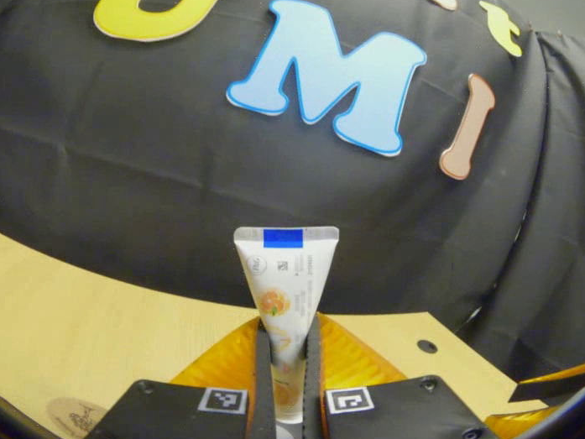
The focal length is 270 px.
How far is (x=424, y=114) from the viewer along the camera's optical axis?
554 millimetres

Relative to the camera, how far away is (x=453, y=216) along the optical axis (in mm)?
589

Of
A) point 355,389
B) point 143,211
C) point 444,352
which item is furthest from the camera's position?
point 143,211

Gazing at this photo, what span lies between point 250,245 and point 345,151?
0.519m

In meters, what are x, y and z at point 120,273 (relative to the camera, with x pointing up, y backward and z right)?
(-0.153, -0.527, -0.398)

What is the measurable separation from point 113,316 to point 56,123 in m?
0.453

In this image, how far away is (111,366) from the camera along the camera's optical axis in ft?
0.749

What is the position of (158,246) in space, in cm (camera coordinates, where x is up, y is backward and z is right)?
(-7.2, -53.1, -29.0)

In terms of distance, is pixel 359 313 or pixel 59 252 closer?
pixel 59 252

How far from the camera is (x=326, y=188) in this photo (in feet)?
1.935

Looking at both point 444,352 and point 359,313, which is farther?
point 359,313

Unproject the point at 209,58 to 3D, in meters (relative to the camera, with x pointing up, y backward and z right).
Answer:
(0.356, -0.420, -0.162)

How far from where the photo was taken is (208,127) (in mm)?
473

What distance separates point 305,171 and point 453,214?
0.392m

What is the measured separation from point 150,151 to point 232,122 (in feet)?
0.578

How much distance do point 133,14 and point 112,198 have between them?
17.99 inches

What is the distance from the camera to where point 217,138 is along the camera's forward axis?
486 mm

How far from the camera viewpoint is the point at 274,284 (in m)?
0.104

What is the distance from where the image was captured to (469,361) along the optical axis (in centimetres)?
36.8

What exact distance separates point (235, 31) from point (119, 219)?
0.508 metres

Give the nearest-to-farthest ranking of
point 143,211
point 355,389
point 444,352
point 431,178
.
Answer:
point 355,389 → point 444,352 → point 143,211 → point 431,178

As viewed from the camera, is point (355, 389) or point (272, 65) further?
point (272, 65)

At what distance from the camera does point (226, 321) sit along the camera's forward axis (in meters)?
0.416
